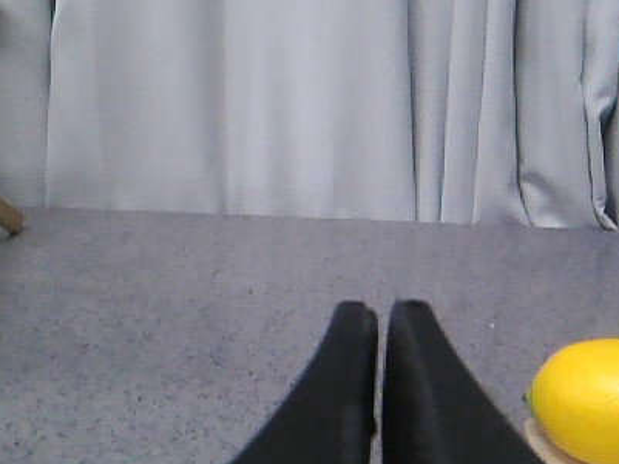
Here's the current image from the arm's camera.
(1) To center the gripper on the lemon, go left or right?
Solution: Right.
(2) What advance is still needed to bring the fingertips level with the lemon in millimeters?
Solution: About 225 mm.
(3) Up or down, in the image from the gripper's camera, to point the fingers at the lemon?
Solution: Down.
